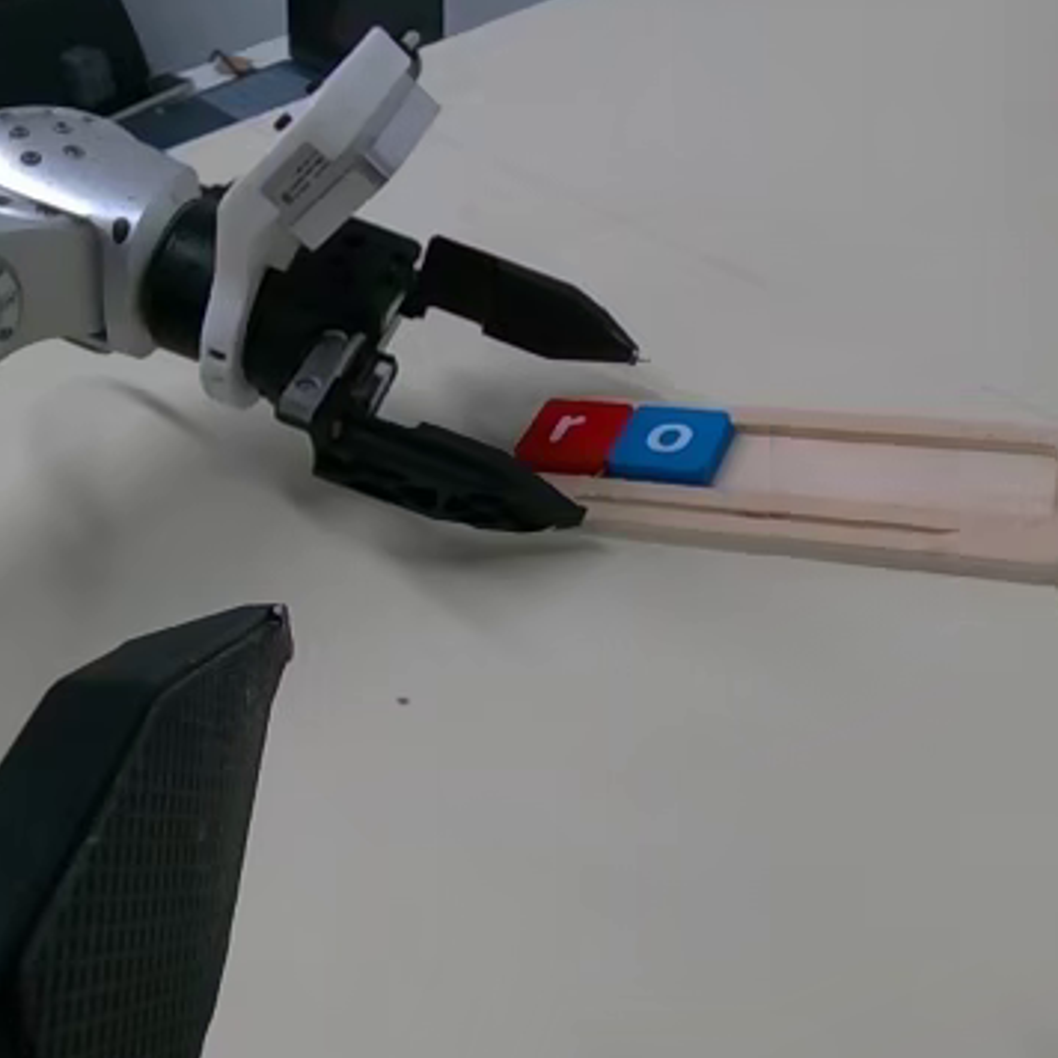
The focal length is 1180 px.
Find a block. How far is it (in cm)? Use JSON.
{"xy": [670, 444], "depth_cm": 36.0}
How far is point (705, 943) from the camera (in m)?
0.242
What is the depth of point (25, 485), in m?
0.420
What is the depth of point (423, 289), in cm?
37.4
